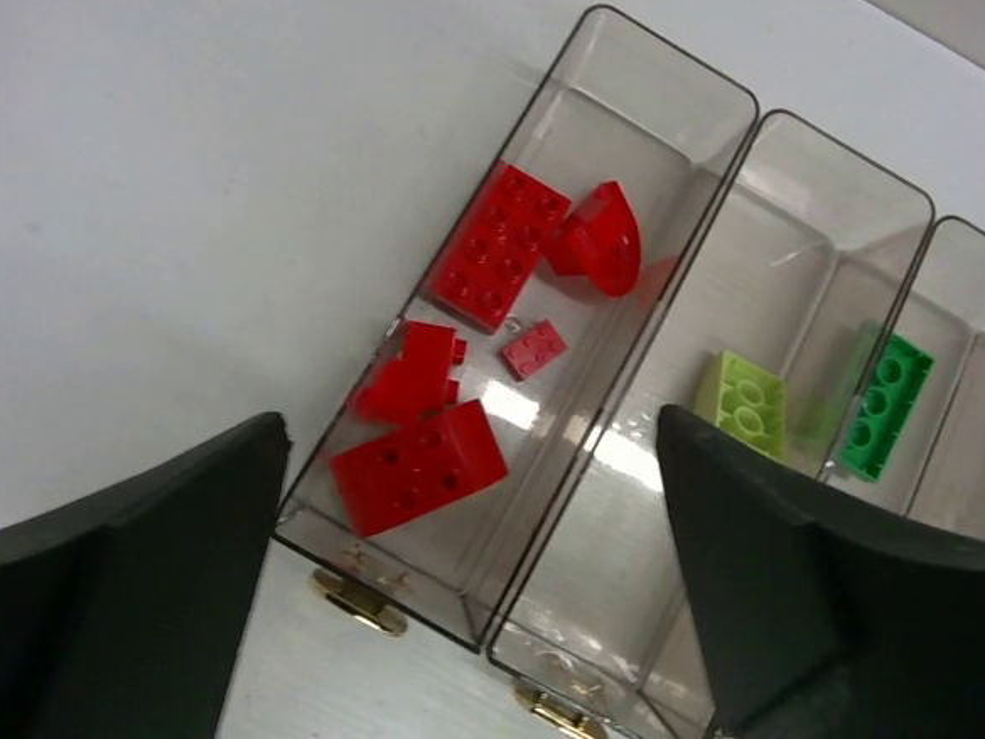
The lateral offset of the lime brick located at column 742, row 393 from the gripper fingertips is 11.2 centimetres to the right.
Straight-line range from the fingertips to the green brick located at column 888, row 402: 22.9 centimetres.
